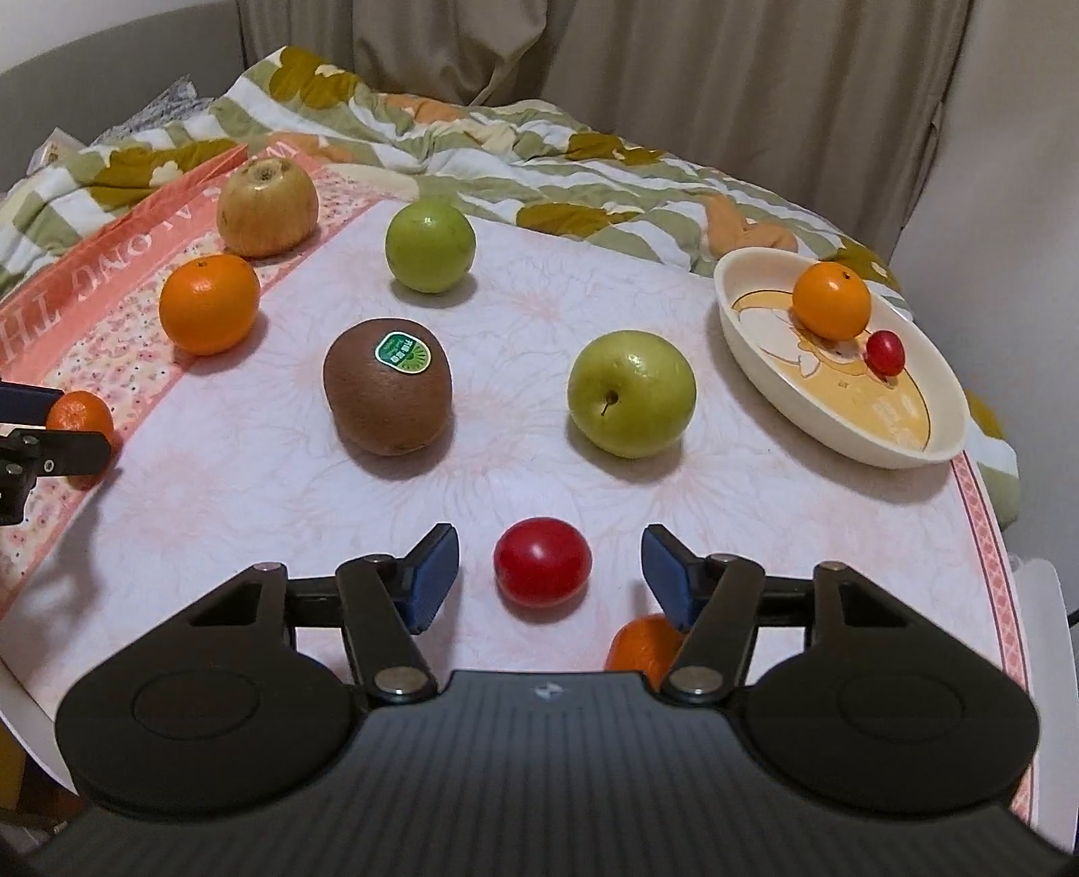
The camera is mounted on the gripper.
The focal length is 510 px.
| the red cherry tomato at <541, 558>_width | 3 cm |
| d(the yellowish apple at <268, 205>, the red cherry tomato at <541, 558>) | 27 cm |
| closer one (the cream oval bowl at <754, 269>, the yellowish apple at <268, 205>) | the yellowish apple |
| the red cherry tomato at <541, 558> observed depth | 16 cm |
